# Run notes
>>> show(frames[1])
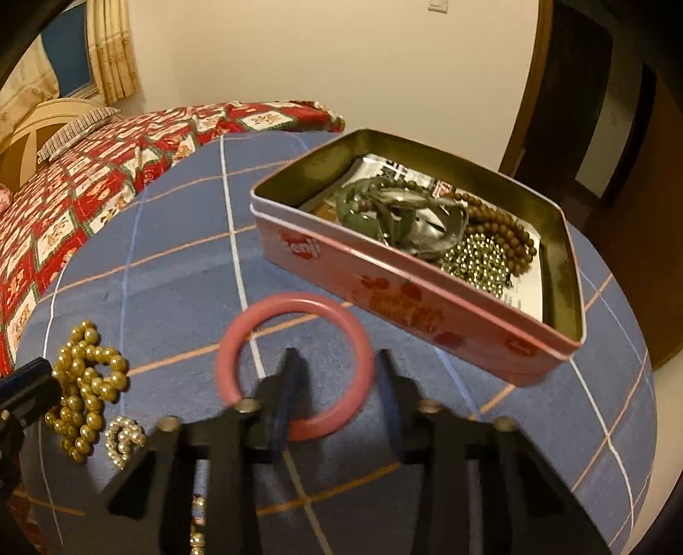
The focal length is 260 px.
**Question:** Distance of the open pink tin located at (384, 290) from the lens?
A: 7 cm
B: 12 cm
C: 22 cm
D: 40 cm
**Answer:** B: 12 cm

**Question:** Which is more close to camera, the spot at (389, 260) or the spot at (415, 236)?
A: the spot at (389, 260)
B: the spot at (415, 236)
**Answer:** A: the spot at (389, 260)

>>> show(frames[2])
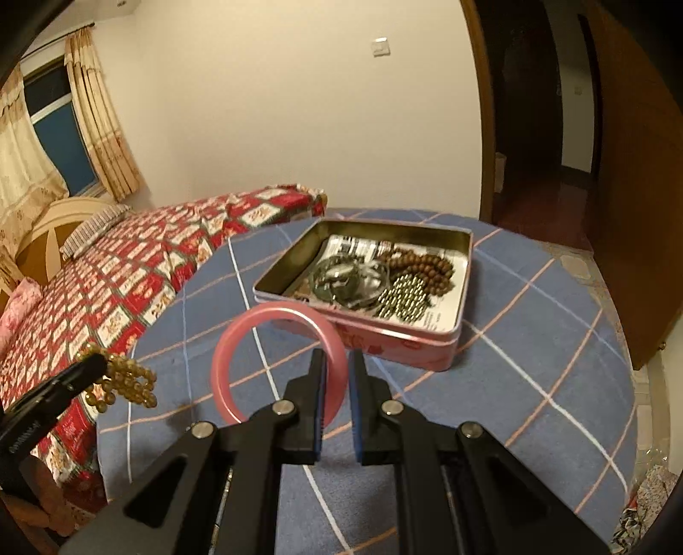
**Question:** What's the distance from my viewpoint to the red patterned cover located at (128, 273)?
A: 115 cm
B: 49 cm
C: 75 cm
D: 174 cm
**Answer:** B: 49 cm

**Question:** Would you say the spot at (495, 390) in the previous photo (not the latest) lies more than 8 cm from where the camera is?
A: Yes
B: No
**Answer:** A: Yes

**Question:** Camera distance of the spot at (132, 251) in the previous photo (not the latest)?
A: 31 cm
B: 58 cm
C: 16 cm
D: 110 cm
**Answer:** C: 16 cm

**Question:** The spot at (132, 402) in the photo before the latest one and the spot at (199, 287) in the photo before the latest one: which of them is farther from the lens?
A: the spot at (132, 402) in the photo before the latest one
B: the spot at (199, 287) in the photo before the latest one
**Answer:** B: the spot at (199, 287) in the photo before the latest one

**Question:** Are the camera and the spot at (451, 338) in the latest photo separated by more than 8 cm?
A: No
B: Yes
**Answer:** B: Yes

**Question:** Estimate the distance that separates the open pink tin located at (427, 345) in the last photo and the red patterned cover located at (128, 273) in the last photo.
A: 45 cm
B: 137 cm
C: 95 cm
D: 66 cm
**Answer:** D: 66 cm

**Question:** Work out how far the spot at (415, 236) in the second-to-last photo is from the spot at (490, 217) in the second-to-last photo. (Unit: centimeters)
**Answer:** 6 cm

